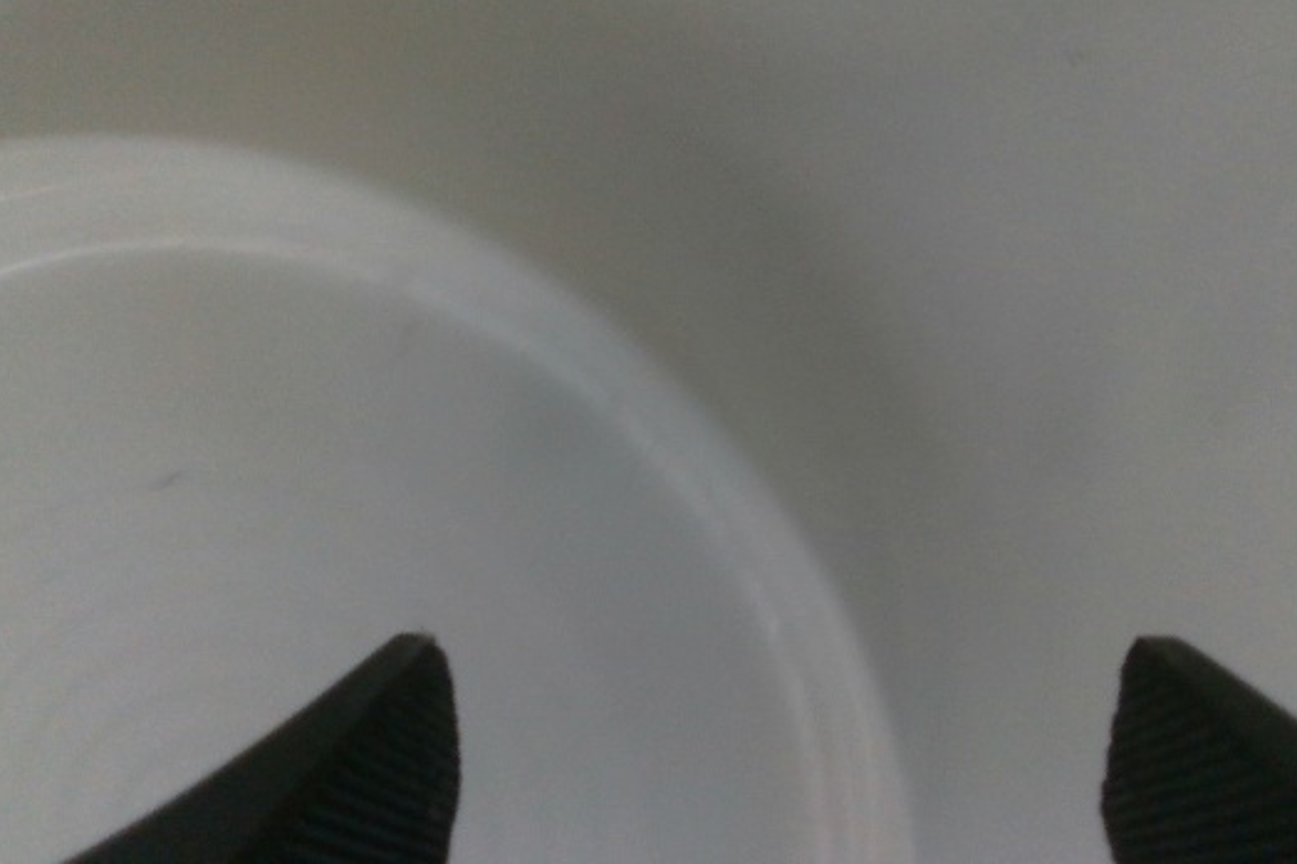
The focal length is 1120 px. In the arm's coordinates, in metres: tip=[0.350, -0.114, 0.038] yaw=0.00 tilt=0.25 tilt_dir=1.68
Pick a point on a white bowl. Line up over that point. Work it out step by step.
White bowl: pixel (305, 518)
Going straight down, the gripper lands at: (773, 640)
Error right in the image ≈ -0.064 m
Error up in the image ≈ 0.015 m
Image right, in the arm's axes = (cos(yaw), sin(yaw)) = (cos(0.00), sin(0.00)) = (1.000, 0.000)
Image up, in the arm's axes = (-sin(yaw), cos(yaw)) = (0.000, 1.000)
Move = error right × image right + error up × image up = -0.064 × (1.000, 0.000) + 0.015 × (0.000, 1.000) = (-0.064, 0.015) m
Target = tip + move = (0.350, -0.114) + (-0.064, 0.015) = (0.286, -0.099) m
Distance to move = √((-0.064)² + 0.015²) = 0.066 m
Lined up to begin with (within 0.02 m)? 0.066 ≥ 0.02, so no
